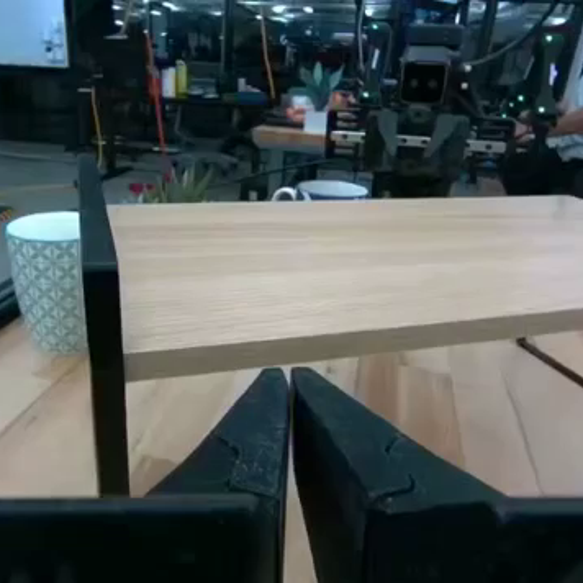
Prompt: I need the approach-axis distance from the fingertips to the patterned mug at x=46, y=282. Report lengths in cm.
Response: Counting only the direction the gripper points, the patterned mug at x=46, y=282 is ahead of the jaw tips by 31.6 centimeters.

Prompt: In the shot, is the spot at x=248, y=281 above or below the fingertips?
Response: In the shot, the spot at x=248, y=281 is above the fingertips.

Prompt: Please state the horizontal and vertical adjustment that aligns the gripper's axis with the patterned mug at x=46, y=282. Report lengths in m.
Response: To center the patterned mug at x=46, y=282 on the tool axis, the gripper moves 0.169 meters left and 0.079 meters down.

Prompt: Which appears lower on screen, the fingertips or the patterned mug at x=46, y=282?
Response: The fingertips are lower in the image.

